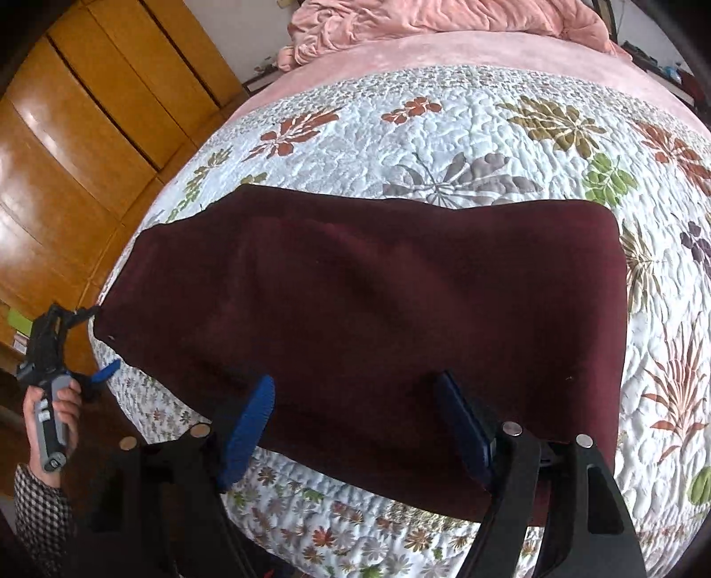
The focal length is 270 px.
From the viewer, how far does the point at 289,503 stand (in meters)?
0.128

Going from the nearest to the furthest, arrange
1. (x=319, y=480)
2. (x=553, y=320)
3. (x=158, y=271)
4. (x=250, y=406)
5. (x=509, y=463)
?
(x=509, y=463)
(x=250, y=406)
(x=553, y=320)
(x=319, y=480)
(x=158, y=271)

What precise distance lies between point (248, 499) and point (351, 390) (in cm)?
11.1

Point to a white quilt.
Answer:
(444,133)

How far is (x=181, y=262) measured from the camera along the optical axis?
0.236 meters

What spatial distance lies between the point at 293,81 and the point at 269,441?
3.176 feet

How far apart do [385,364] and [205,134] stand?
7.283 ft

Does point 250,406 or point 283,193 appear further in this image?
point 283,193

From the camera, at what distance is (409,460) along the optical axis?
11.5cm

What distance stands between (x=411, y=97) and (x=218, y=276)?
1.146ft

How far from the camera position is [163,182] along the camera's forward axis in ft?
4.406

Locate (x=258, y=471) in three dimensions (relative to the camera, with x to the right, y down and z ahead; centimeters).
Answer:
(-6.4, 11.2, 14.5)

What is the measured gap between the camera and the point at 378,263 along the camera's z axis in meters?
0.151

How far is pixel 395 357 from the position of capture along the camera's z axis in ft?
0.434

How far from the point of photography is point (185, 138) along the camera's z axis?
4.559 feet

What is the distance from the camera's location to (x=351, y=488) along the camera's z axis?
0.125 metres

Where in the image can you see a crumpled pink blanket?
[422, 17]

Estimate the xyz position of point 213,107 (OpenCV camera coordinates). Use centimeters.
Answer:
(-110.8, -150.8, 150.4)

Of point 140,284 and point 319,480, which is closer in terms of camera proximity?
point 319,480
